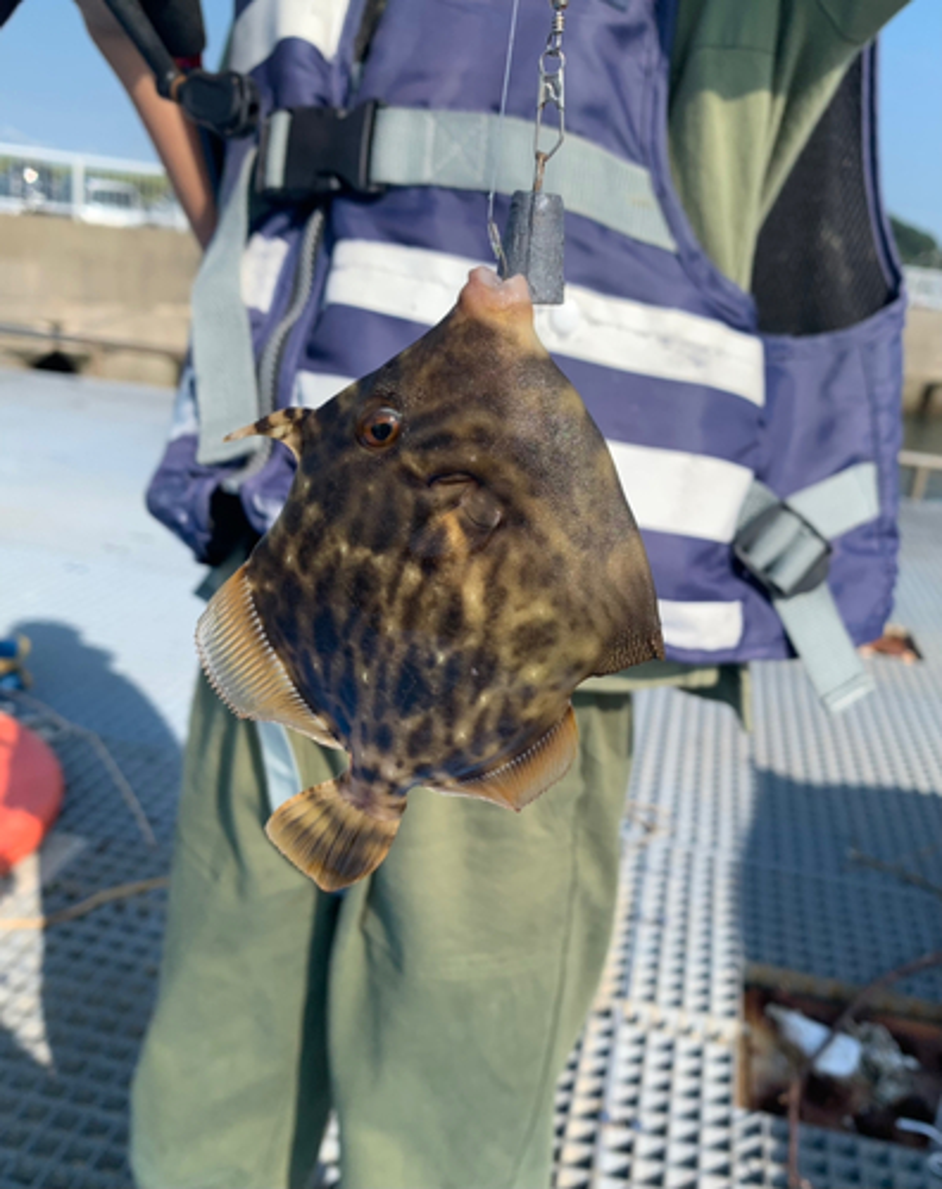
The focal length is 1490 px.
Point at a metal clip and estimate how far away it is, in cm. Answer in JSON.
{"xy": [560, 103], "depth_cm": 54.9}
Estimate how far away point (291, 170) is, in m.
0.843
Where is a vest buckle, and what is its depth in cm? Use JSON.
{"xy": [317, 153], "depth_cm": 82.7}
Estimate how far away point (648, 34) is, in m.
0.815
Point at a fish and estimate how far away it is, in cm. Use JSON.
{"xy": [436, 581], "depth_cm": 54.5}
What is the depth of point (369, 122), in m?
0.810
